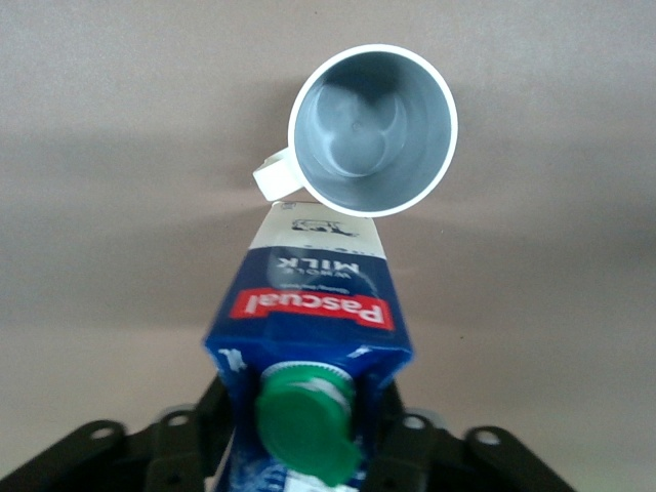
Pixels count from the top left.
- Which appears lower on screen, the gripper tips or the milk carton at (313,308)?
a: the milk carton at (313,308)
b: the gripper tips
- b: the gripper tips
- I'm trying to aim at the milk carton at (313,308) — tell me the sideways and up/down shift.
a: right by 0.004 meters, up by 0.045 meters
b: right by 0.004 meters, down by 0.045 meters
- a: right by 0.004 meters, up by 0.045 meters
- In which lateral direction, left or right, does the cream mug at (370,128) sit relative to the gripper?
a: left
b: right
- b: right
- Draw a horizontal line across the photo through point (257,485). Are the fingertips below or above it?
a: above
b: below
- a: above
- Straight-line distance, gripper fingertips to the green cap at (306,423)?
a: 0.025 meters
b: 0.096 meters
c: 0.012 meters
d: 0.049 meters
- d: 0.049 meters
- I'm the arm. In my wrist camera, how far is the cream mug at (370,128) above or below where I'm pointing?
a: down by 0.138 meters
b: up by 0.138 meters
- b: up by 0.138 meters
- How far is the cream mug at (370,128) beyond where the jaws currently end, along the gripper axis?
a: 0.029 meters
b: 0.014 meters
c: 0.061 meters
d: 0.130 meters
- d: 0.130 meters
